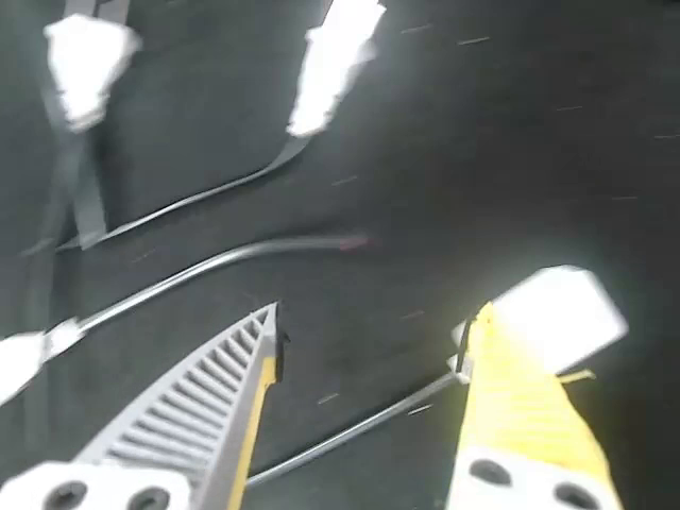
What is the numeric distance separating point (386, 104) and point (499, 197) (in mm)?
60

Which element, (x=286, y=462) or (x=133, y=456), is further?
(x=286, y=462)

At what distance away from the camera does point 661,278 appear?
19.6 centimetres

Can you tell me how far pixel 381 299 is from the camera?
7.91 inches

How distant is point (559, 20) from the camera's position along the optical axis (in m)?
0.195

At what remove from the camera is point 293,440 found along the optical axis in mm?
204

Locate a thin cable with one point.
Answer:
[351,430]

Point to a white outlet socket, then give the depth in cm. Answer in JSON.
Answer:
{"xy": [558, 312], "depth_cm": 19.5}

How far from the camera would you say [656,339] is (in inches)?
7.75

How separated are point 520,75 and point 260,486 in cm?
20.1

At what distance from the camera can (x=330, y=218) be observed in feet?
0.657

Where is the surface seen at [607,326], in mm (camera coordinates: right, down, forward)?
(113, 32, 196)

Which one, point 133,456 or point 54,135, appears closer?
point 133,456

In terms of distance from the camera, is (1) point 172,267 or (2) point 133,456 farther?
(1) point 172,267

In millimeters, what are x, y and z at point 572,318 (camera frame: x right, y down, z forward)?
(98, 28, 194)

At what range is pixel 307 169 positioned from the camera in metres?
0.200

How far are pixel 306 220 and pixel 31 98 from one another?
0.413 ft

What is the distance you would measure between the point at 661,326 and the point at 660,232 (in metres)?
0.038

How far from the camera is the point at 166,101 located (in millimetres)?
201
